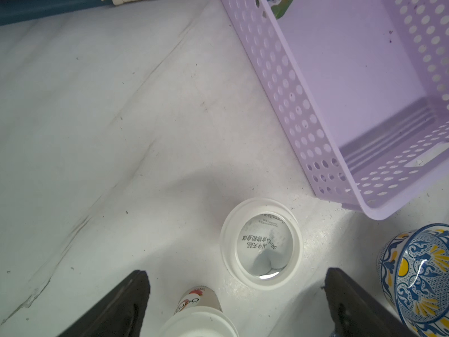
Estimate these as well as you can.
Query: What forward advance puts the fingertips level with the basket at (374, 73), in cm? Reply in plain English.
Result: In the pointing direction, the distance still to close between the jaws and the basket at (374, 73) is 24.3 centimetres.
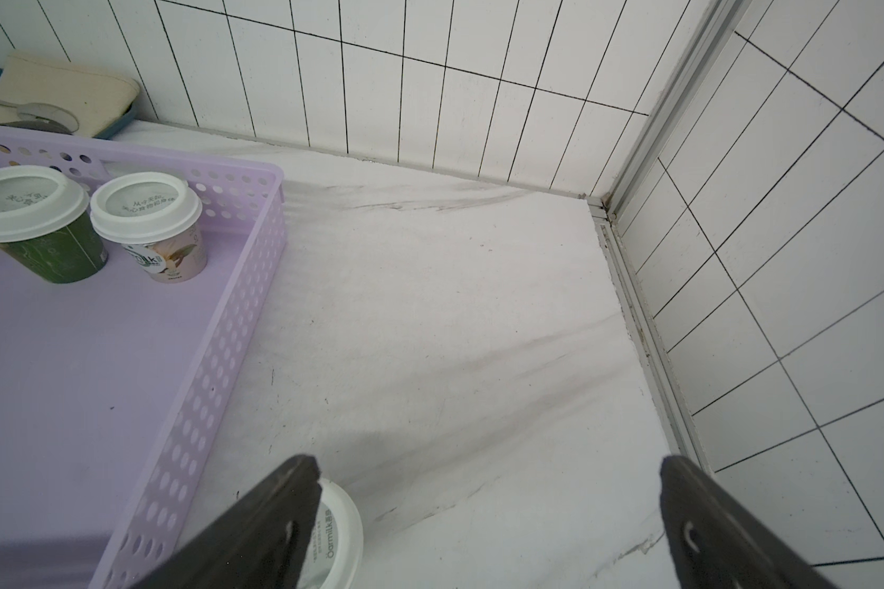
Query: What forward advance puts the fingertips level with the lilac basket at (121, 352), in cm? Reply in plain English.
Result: In the pointing direction, the distance still to close between the jaws and the lilac basket at (121, 352) is 17.0 centimetres.
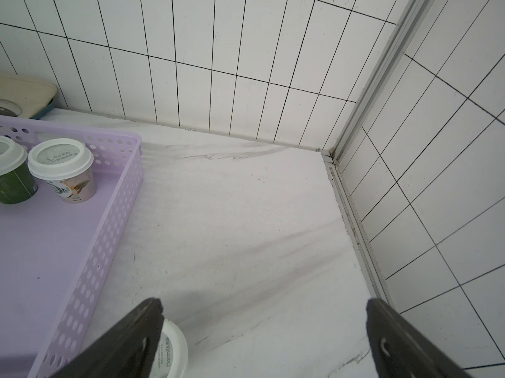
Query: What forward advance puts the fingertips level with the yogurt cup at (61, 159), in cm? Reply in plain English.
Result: In the pointing direction, the distance still to close between the jaws and the yogurt cup at (61, 159) is 23.0 centimetres.
